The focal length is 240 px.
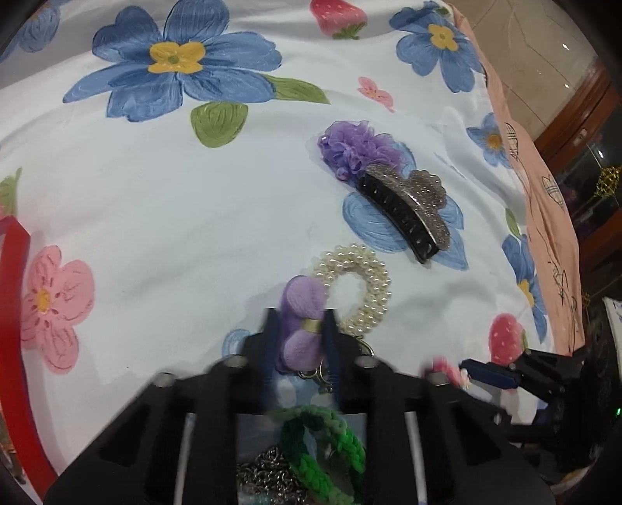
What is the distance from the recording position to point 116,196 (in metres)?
0.122

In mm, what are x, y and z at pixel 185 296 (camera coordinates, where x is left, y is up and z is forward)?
(62, -22, 117)

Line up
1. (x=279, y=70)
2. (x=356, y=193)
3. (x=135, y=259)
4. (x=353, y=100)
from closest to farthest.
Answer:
(x=135, y=259)
(x=356, y=193)
(x=279, y=70)
(x=353, y=100)

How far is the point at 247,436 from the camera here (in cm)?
9.5

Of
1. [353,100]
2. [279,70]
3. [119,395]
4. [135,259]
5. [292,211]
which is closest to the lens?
[119,395]

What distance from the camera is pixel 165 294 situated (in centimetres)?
11.4

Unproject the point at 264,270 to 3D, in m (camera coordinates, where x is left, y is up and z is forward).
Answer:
(0.020, -0.009, 0.139)

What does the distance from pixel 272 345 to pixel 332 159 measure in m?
0.169

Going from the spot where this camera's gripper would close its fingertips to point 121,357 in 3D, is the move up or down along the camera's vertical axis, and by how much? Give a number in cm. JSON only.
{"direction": "down", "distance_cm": 1.9}

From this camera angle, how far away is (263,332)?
98mm

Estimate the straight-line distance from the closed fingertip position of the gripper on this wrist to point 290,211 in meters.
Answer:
0.073

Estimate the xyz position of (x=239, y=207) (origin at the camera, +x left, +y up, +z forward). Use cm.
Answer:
(4.0, 3.1, 15.1)

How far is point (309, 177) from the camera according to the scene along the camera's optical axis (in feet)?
0.609

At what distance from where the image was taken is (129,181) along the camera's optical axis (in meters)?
0.129

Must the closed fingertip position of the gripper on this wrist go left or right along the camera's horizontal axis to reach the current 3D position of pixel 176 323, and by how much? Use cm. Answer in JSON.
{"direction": "left", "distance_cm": 6.4}

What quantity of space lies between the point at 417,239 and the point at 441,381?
0.450 feet

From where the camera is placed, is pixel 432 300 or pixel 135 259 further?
pixel 432 300

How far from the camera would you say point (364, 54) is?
12.31 inches

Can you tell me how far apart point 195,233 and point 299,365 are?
0.310 feet

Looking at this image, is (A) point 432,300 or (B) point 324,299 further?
(A) point 432,300

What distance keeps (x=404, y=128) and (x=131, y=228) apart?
1.233ft

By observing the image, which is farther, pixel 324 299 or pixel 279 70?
pixel 279 70

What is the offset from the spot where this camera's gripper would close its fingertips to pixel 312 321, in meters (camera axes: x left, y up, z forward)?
(-0.006, 0.003, -0.018)

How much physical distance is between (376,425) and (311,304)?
2.84 inches

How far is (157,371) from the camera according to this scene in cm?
9.5

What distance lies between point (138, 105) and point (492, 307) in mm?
417

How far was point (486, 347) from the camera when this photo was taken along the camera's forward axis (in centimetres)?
16.4
